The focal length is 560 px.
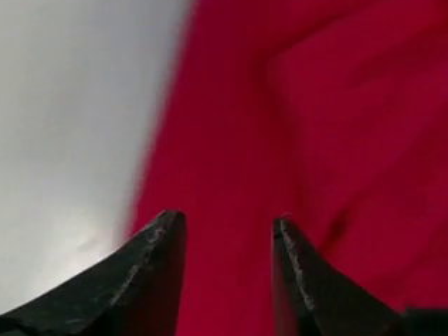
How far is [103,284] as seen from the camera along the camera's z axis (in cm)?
9.6

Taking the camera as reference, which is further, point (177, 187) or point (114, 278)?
point (177, 187)

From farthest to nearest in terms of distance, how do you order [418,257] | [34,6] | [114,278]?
[418,257], [34,6], [114,278]

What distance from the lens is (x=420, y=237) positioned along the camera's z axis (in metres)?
0.310

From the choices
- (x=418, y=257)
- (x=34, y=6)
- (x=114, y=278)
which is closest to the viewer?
(x=114, y=278)

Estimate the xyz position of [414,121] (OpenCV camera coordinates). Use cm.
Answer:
(10.5, -2.6, 30.1)

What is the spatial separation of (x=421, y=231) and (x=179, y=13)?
0.585 ft

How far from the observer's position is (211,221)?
29.7 cm

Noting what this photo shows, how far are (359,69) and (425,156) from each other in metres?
0.062

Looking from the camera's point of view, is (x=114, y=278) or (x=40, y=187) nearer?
(x=114, y=278)

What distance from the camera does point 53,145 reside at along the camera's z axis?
0.285 meters

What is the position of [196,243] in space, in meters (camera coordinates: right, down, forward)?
(-0.014, 0.040, 0.297)

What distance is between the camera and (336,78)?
0.965 ft

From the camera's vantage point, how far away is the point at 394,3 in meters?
0.287

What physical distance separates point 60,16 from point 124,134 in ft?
0.217

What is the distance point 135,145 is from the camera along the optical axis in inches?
11.46

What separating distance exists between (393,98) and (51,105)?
179mm

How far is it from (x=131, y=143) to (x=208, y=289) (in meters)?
0.088

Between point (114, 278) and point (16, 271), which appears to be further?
point (16, 271)

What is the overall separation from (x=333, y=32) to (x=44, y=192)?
171 millimetres

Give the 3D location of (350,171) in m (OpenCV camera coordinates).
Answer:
(0.069, 0.002, 0.300)

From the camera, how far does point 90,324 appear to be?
0.250 feet

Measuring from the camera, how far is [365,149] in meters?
0.300
